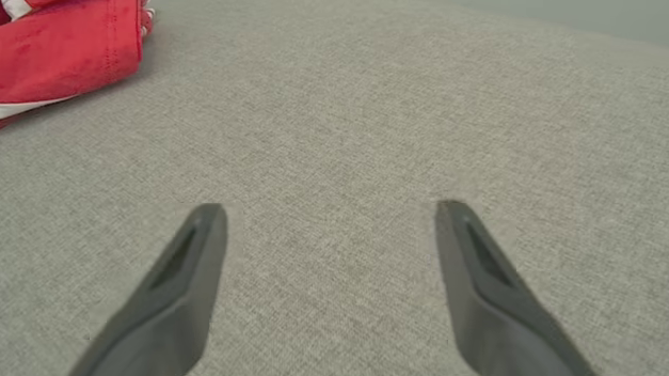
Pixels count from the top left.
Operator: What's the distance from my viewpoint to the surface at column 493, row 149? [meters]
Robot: roughly 0.240 meters
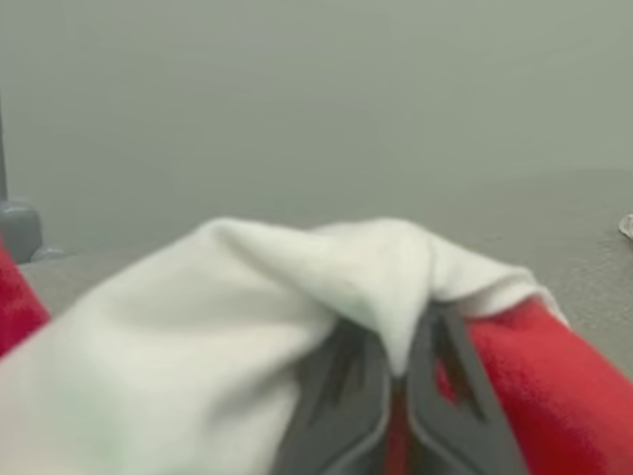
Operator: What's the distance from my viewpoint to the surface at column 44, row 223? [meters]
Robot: roughly 0.676 meters
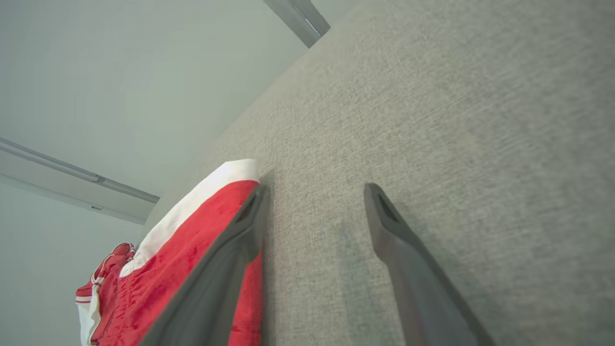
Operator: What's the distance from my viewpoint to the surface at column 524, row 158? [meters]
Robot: roughly 0.085 meters
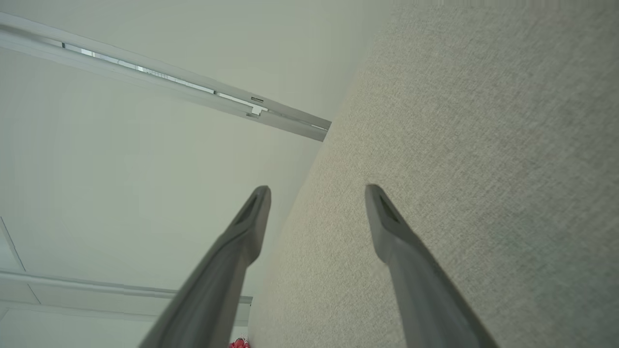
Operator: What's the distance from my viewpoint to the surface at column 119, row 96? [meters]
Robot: roughly 0.609 meters
